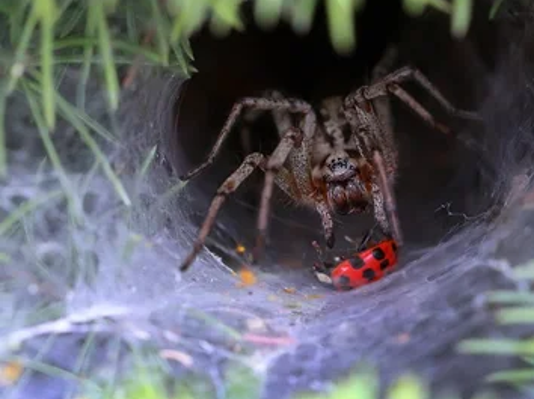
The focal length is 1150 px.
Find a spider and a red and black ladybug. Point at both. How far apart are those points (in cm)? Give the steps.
Spider: at (325, 154), depth ≈ 11.3 cm
Red and black ladybug: at (362, 267), depth ≈ 9.4 cm
Difference across the image ≈ 1.0 cm
Depth difference = 11.3 − 9.4 = 1.9 cm
Straight-line distance = √(difference across the image² + depth difference²) = √(1.0² + 1.9²) = 2.1 cm
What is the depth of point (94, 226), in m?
0.080
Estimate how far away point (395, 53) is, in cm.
12.0
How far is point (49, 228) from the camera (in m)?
0.077
